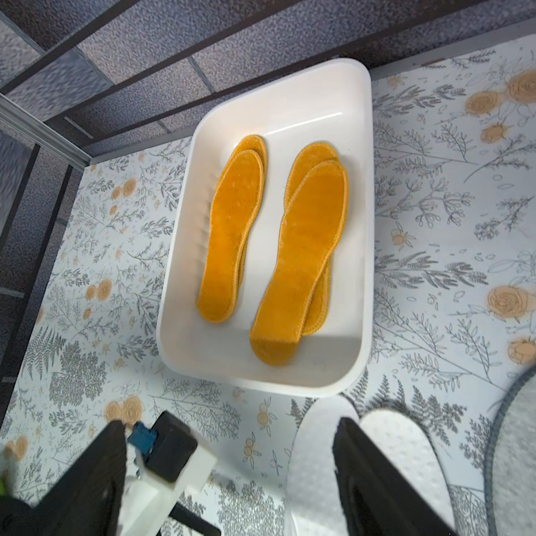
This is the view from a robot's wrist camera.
Calculate the gripper-frame translation, excluding approach, that aligns the gripper with the floral table cover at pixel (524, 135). I need it in m. -> right 0.288; up 0.051
Does the orange insole at pixel (312, 226) lie on the left-hand or right-hand side of the gripper? -> right
How much approach distance remains between the fingertips and the orange insole at pixel (312, 226) (m)? Leave out the unit. -> 0.281
Estimate how much forward motion is left before the fingertips draw even with the floral table cover. I need it in m. Leave out the unit. -> 0.264
